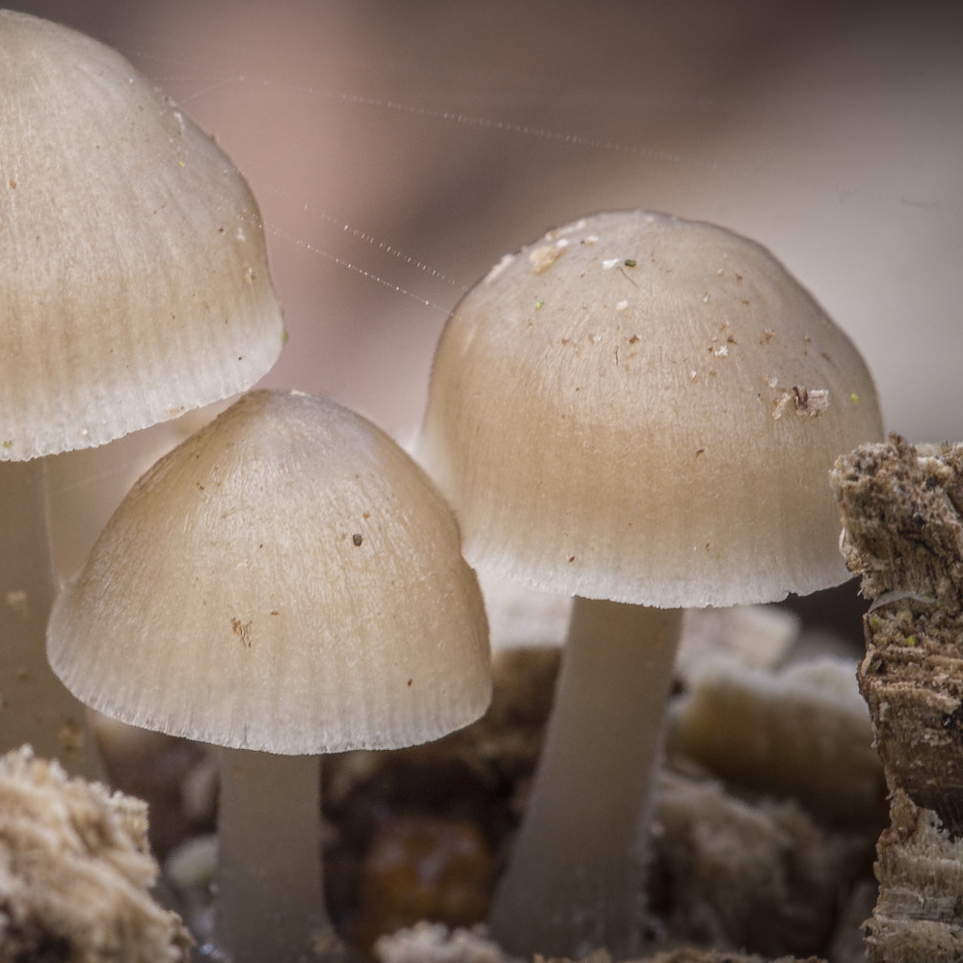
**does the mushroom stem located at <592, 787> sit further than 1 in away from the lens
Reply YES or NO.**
YES

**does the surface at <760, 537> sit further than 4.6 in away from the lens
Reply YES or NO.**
NO

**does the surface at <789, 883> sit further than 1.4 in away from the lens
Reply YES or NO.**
YES

